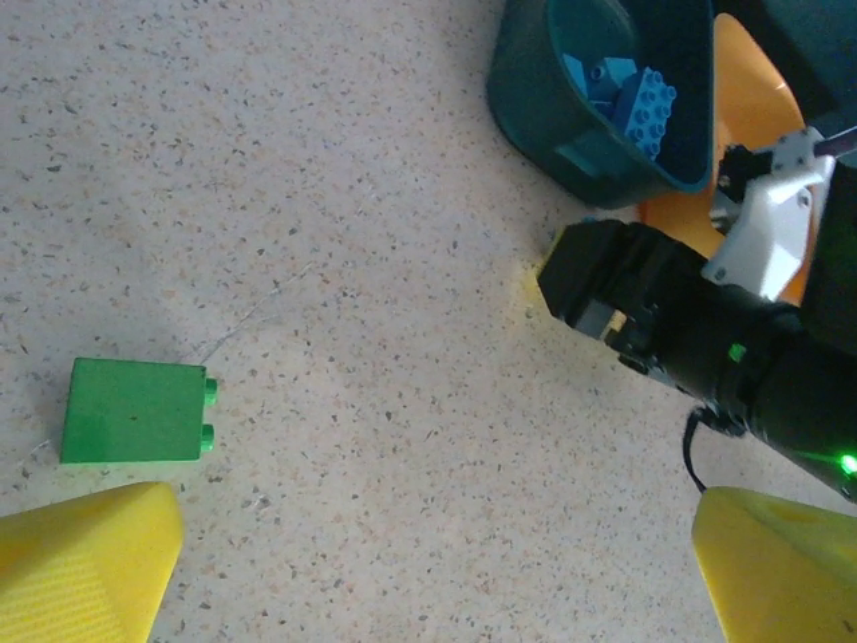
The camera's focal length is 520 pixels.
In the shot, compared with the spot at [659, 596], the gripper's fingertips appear higher.
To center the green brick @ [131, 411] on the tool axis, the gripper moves 9.5 centimeters left and 2.5 centimeters down.
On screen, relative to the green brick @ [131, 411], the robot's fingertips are lower.
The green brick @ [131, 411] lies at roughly 16.1 centimeters from the camera.
